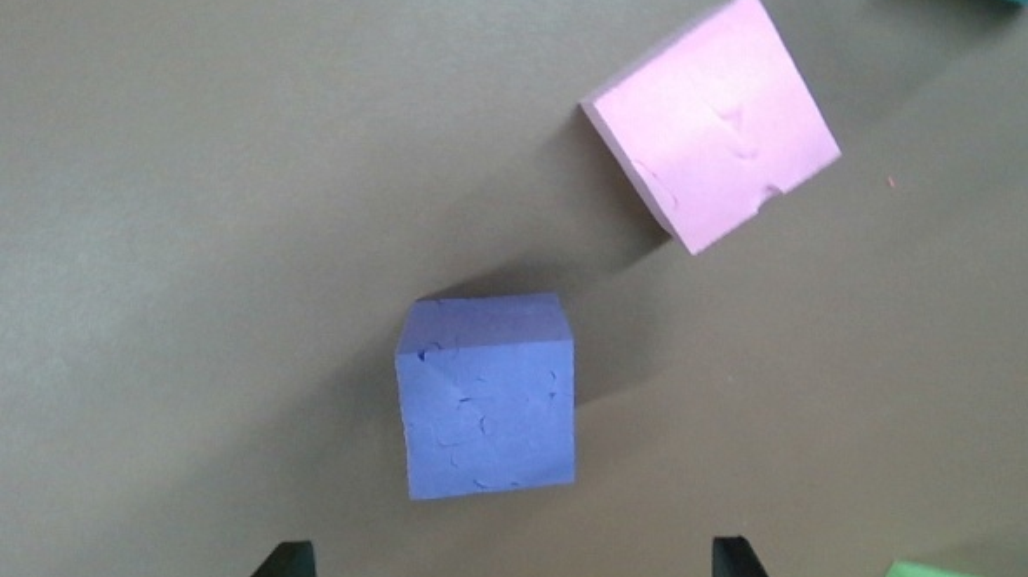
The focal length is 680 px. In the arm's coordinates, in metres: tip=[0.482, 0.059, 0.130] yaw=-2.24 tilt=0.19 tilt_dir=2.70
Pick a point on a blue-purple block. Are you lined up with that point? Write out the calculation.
Blue-purple block: pixel (484, 362)
Where the gripper would land: (517, 403)
Offset right in the picture ≈ -0.012 m
Offset up in the picture ≈ 0.016 m
Picture right, in the arm's axes = (cos(yaw), sin(yaw)) = (cos(-2.24), sin(-2.24)) = (-0.620, -0.784)
Picture up, in the arm's axes = (-sin(yaw), cos(yaw)) = (0.784, -0.620)
Move = offset right × picture right + offset up × picture up = -0.012 × (-0.620, -0.784) + 0.016 × (0.784, -0.620) = (0.020, -0.001) m
New position = tip + move = (0.482, 0.059) + (0.020, -0.001) = (0.502, 0.058) m
Distance to move = √(0.020² + (-0.001)²) = 0.02002 m
Lined up (within 0.02 m)? 0.02002 ≥ 0.02, so no
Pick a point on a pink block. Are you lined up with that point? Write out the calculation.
Pink block: pixel (714, 124)
Where the gripper would land: (517, 403)
Offset right in the picture ≈ 0.065 m
Offset up in the picture ≈ 0.095 m
Picture right, in the arm's axes = (cos(yaw), sin(yaw)) = (cos(-2.24), sin(-2.24)) = (-0.620, -0.784)
Picture up, in the arm's axes = (-sin(yaw), cos(yaw)) = (0.784, -0.620)
Move = offset right × picture right + offset up × picture up = 0.065 × (-0.620, -0.784) + 0.095 × (0.784, -0.620) = (0.034, -0.110) m
New position = tip + move = (0.482, 0.059) + (0.034, -0.110) = (0.516, -0.051) m
Distance to move = √(0.034² + (-0.110)²) = 0.115 m
Lined up (within 0.02 m)? 0.115 ≥ 0.02, so no
